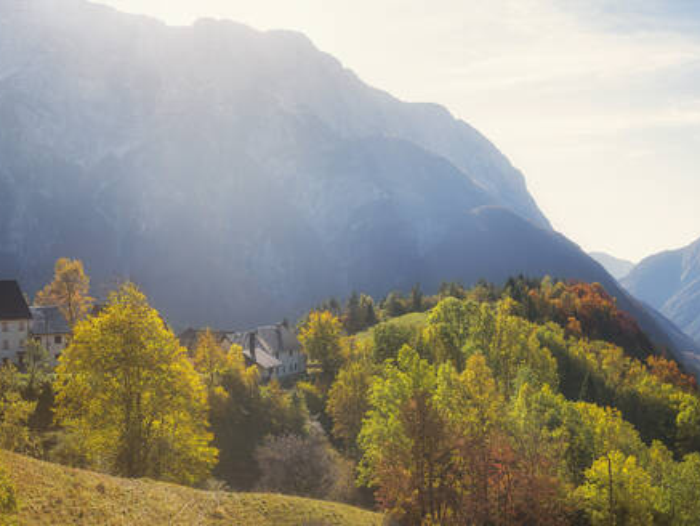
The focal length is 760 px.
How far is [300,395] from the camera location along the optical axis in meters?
79.9

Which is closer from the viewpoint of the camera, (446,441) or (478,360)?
(446,441)

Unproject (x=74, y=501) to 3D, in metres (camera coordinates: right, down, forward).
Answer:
(-10.02, 8.74, 28.55)

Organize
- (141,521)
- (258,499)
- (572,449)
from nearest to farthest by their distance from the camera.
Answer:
(141,521)
(258,499)
(572,449)

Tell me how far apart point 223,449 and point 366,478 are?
46.0ft

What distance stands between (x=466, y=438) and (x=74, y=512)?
2658 centimetres

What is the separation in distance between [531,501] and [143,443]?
81.5 feet

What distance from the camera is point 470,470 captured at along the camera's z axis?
4684 cm

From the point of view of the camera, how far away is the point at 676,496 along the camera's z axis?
63519 mm

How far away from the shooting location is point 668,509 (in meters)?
61.9

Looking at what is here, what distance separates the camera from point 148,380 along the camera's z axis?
42619 mm

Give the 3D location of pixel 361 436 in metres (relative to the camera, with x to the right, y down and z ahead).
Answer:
(0.98, 12.46, 54.79)

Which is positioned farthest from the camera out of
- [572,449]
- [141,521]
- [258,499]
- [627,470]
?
[572,449]

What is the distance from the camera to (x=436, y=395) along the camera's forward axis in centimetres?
4808

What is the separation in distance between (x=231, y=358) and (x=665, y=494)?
4189cm

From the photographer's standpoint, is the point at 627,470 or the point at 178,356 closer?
the point at 178,356

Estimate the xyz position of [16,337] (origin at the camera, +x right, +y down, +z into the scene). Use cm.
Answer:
(-3244, 732, 7657)

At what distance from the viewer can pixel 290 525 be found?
36246mm

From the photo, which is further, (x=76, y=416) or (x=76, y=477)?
(x=76, y=416)

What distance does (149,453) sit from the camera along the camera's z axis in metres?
43.0

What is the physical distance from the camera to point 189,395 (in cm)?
4387

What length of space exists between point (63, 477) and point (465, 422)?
87.0 ft

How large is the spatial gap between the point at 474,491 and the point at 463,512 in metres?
1.50
